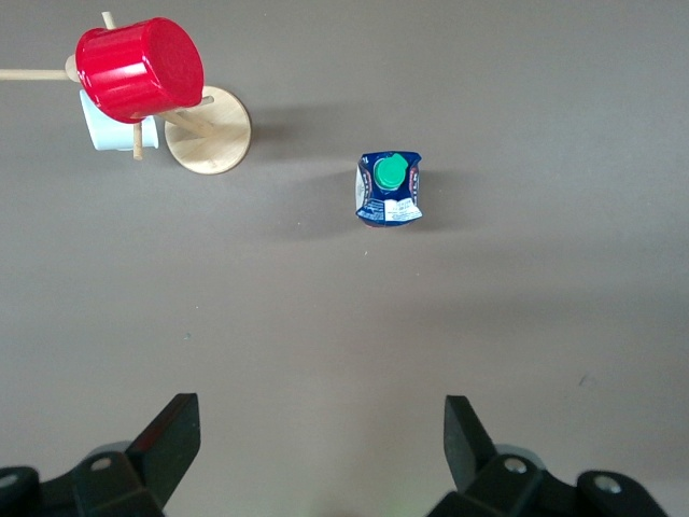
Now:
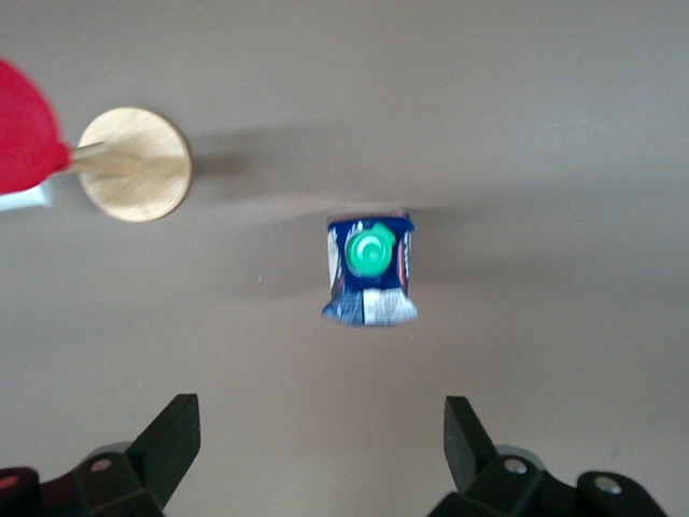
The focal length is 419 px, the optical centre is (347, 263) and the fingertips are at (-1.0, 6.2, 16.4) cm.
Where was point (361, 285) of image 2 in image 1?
[383, 195]
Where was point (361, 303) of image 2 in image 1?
[383, 207]
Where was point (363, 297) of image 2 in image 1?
[384, 204]
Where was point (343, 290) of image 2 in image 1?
[371, 198]
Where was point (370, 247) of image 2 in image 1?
[391, 168]
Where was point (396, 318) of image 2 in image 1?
[408, 218]
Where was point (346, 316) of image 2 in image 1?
[372, 215]
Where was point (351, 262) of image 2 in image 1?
[377, 178]
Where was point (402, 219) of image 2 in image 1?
[413, 152]
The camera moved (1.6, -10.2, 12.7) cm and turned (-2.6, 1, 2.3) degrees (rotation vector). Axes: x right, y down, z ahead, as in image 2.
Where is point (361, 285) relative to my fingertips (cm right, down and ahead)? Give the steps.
Same point in image 1: (383, 195)
Lens distortion: small
Corrected for the turn = (383, 195) rotated by (2.6, -1, -2.3) degrees = (373, 174)
Shift in y = 174 - 285 = -111 px
Pixels from centre = 174 - 263 = -89 px
Depth = (focal length * move down - pixels from centre * move ahead) / shift = (419 * (-10.2) - (-89) * 12.7) / (-111) = (-4273.8 - (-1130.3)) / (-111) = -3143.5 / (-111) = 28.3 cm
Right of the camera = (x - centre x) * depth / focal length = (361 - 347) * 28.3 / 419 = 0.9 cm
Down from the camera = (y - centre y) * depth / focal length = (285 - 263) * 28.3 / 419 = 1.5 cm
From the fingertips = (right, down, depth) - fingertips = (0.9, 1.5, 28.3) - (-1.0, 6.2, 16.4) = (1.9, -4.7, 11.9) cm
Is that point where the fingertips would close? no
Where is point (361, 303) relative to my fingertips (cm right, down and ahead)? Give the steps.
Same point in image 1: (383, 207)
Lens distortion: small
Corrected for the turn = (383, 207) rotated by (2.6, -1, -2.3) degrees = (373, 186)
Shift in y = 186 - 303 = -117 px
Pixels from centre = 186 - 263 = -77 px
Depth = (focal length * move down - pixels from centre * move ahead) / shift = (419 * (-10.2) - (-77) * 12.7) / (-117) = (-4273.8 - (-977.9)) / (-117) = -3295.9 / (-117) = 28.2 cm
Right of the camera = (x - centre x) * depth / focal length = (361 - 347) * 28.2 / 419 = 0.9 cm
Down from the camera = (y - centre y) * depth / focal length = (303 - 263) * 28.2 / 419 = 2.7 cm
From the fingertips = (right, down, depth) - fingertips = (0.9, 2.7, 28.2) - (-1.0, 6.2, 16.4) = (1.9, -3.5, 11.8) cm
Is that point where the fingertips would close? no
